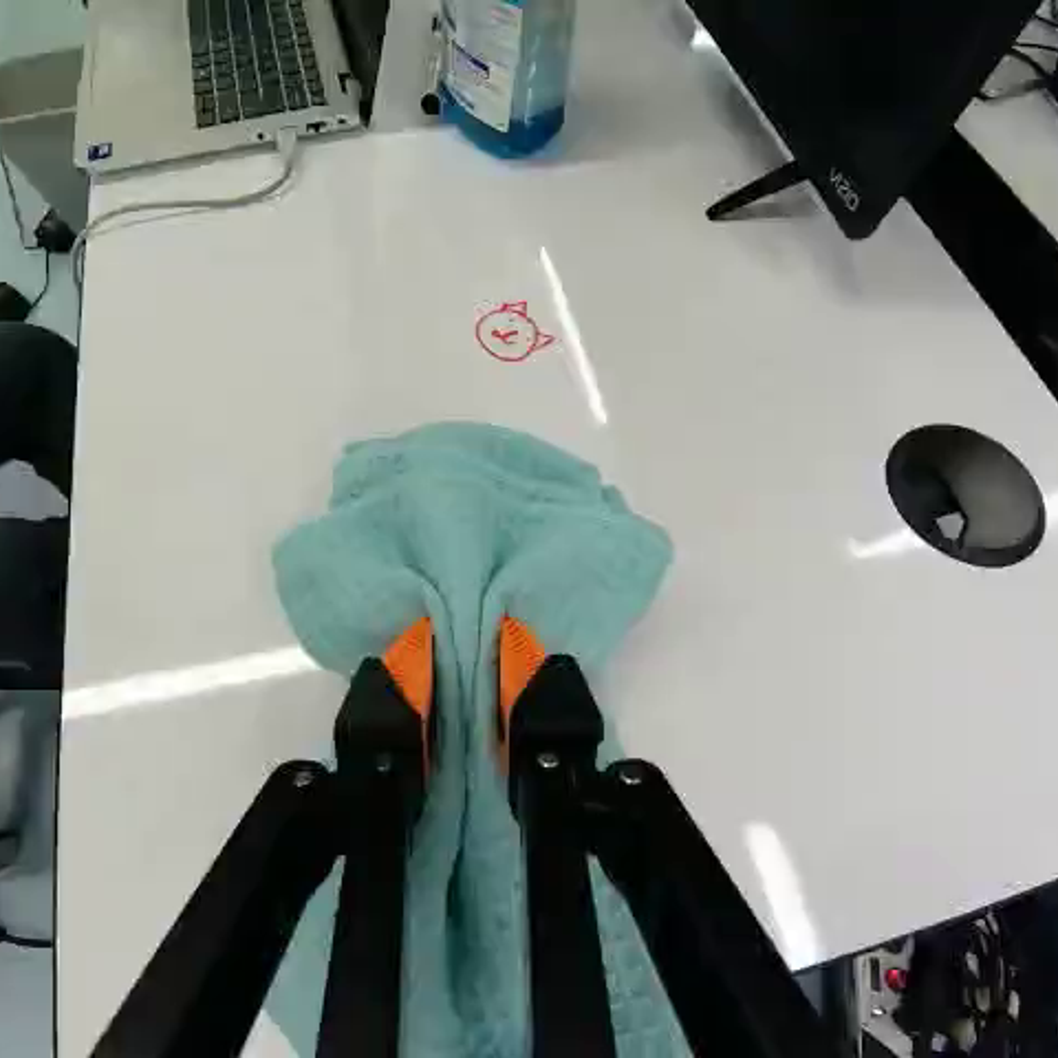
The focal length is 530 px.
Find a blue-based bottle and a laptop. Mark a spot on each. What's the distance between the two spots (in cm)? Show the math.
Blue-based bottle: pixel (510, 45), depth ≈ 33.4 cm
Laptop: pixel (186, 78), depth ≈ 42.7 cm
Difference in the image plane ≈ 26.8 cm
Depth difference = 42.7 − 33.4 = 9.3 cm
Total distance = √(difference in the image plane² + depth difference²) = √(26.8² + 9.3²) = 28.4 cm
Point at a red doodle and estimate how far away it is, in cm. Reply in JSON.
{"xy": [510, 336], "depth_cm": 34.2}
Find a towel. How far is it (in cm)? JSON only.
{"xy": [461, 523], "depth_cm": 20.5}
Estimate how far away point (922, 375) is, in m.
0.328
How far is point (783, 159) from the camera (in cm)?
40.2
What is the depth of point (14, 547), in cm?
51.3
